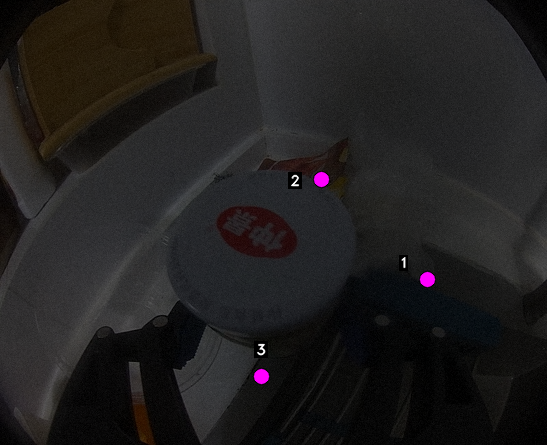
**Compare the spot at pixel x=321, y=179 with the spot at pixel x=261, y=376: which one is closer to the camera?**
spot at pixel x=261, y=376

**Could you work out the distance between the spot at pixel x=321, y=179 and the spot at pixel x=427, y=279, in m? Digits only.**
0.144

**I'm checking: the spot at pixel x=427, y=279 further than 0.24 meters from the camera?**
Nope

